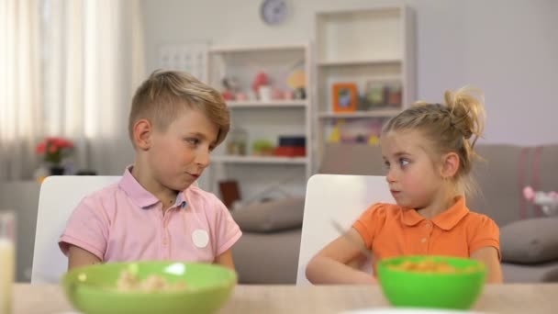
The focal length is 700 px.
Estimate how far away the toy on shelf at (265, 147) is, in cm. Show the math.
Opposite edges: (251, 147), (275, 147)
Physical size: about 17.8 cm
Size in pixels = 275 - 251 = 24 px
Distance = focal length * physical size / size in pixels = 700 * 17.8 / 24 = 519.2 cm
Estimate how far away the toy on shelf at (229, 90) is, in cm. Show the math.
Opposite edges: (229, 77), (229, 100)
Physical size: about 17.4 cm
Size in pixels = 100 - 77 = 23 px
Distance = focal length * physical size / size in pixels = 700 * 17.4 / 23 = 529.6 cm
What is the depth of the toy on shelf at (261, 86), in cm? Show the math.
Opposite edges: (260, 71), (265, 100)
Physical size: about 22.1 cm
Size in pixels = sqrt((265 - 260)^2 + (100 - 71)^2) = 29 px
Distance = focal length * physical size / size in pixels = 700 * 22.1 / 29 = 533.4 cm
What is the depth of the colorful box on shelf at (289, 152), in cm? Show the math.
Opposite edges: (274, 151), (305, 151)
Physical size: about 23.0 cm
Size in pixels = 305 - 274 = 31 px
Distance = focal length * physical size / size in pixels = 700 * 23.0 / 31 = 519.4 cm
